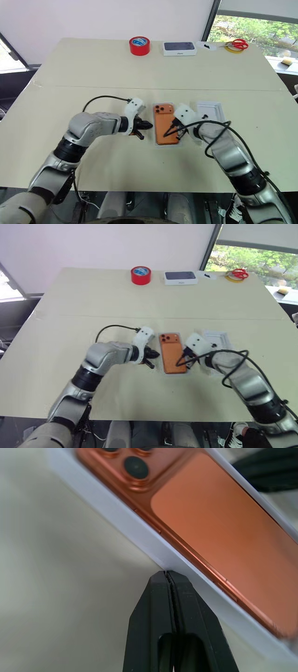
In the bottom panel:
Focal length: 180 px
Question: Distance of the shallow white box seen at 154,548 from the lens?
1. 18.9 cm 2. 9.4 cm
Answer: 2

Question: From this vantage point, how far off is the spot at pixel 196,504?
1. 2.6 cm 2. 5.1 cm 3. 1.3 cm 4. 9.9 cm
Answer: 4

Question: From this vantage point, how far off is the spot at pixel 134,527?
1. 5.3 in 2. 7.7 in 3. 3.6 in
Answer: 3

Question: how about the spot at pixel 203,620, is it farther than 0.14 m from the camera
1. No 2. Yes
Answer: 1

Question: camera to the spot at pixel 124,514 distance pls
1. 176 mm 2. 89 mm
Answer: 2

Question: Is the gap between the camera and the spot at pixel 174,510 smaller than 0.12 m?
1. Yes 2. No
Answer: 1

